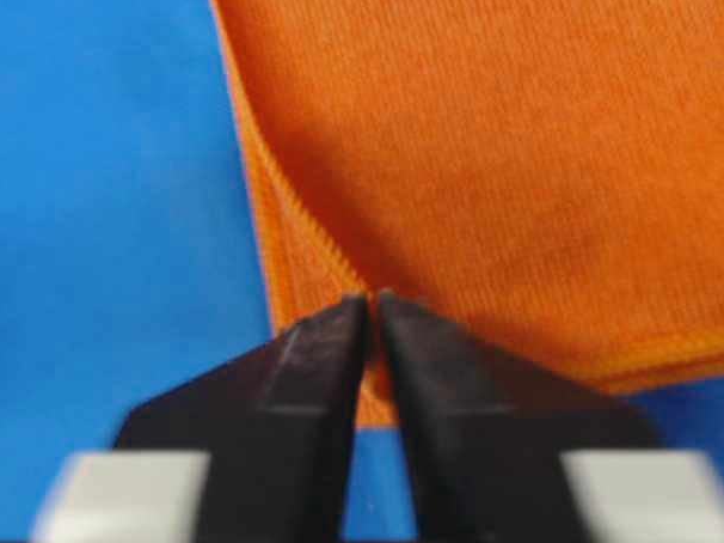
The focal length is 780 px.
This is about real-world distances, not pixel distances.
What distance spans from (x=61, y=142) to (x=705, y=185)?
0.558ft

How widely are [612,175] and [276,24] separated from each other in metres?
0.091

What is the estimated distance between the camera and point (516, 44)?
180mm

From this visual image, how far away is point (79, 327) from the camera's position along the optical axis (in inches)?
8.40

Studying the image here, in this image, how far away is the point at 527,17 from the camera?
18.1 centimetres

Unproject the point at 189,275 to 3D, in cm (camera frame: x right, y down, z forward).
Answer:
(-4.6, 0.1, 20.7)

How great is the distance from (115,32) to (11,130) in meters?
0.042

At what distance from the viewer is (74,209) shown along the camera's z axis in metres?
0.218

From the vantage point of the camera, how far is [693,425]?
17.2cm

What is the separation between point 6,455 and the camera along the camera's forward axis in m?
0.212

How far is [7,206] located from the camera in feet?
0.734

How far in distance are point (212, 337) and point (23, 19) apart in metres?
0.115

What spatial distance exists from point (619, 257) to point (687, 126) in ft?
0.106

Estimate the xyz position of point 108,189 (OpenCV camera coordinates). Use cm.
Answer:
(-7.1, -2.3, 21.6)

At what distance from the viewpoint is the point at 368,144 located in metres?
0.190

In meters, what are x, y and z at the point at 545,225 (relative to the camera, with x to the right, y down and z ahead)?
(0.040, -0.010, 0.172)

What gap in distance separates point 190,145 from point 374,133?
5.4 centimetres

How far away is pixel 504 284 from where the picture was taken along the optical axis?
181mm
